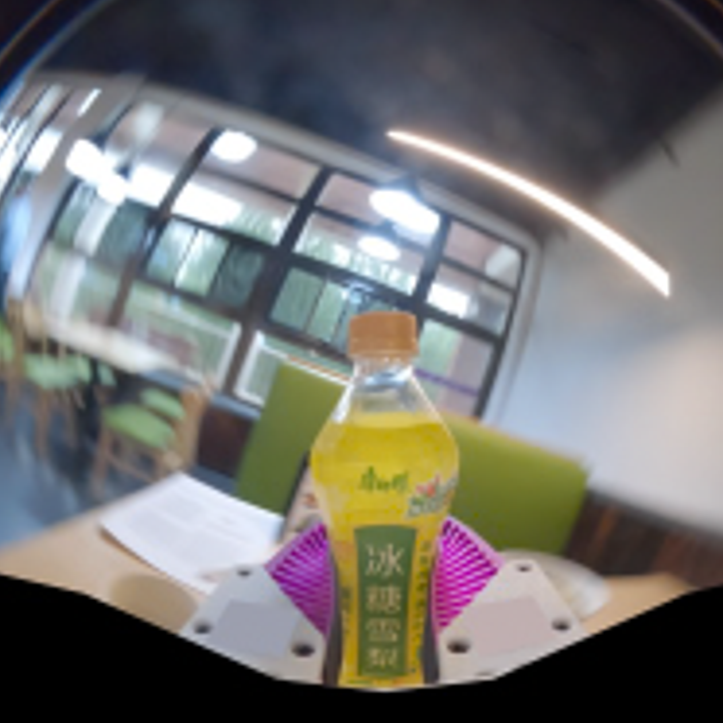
Prompt: The green sofa at (x=534, y=487) is less than 2 metres from camera, true?
A) Yes B) No
Response: A

Prompt: How much farther from the camera is point (x=464, y=169) than the long ceiling light strip at (x=534, y=192)?
A) 0.62 metres B) 1.59 metres C) 2.56 metres D) 0.99 metres
Response: B

Prompt: From the green sofa at (x=534, y=487), how far is the long ceiling light strip at (x=534, y=192)?
A) 1.82 metres B) 1.09 metres C) 0.65 metres
Response: B

Prompt: point (x=375, y=651) or point (x=433, y=328) nearer to camera
A) point (x=375, y=651) B) point (x=433, y=328)
Response: A

